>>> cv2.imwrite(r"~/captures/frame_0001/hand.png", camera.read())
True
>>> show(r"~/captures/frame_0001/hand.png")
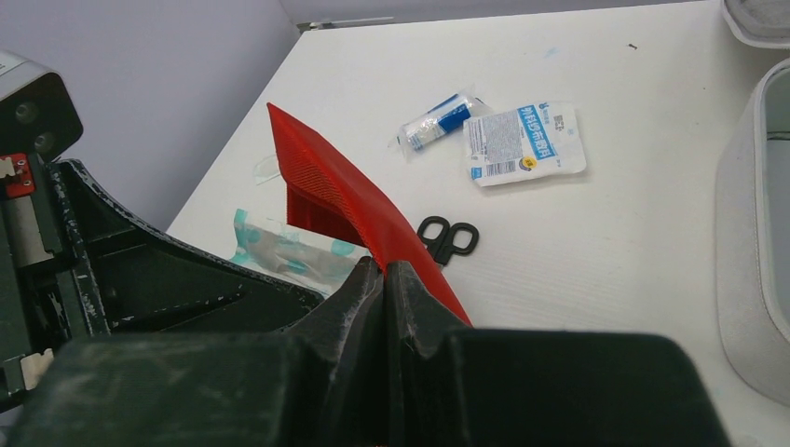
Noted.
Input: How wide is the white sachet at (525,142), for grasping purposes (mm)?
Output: It measures about 110mm.
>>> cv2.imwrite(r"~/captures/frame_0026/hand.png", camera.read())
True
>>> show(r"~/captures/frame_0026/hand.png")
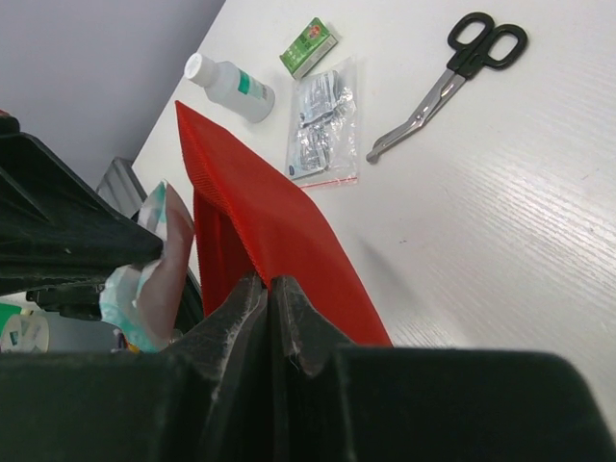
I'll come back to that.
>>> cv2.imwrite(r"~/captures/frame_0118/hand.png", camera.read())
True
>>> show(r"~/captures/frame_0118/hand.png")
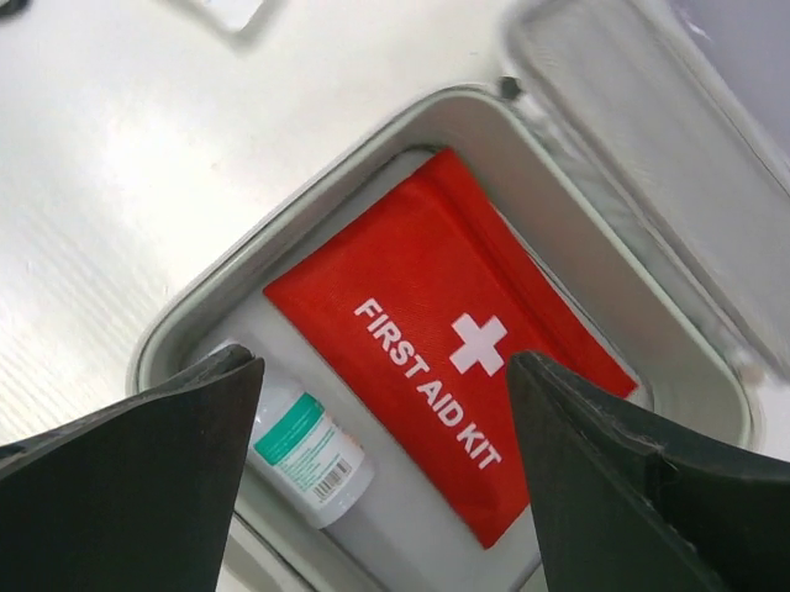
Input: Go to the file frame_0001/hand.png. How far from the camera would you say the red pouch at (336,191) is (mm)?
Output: The camera is 164mm from the red pouch at (336,191).
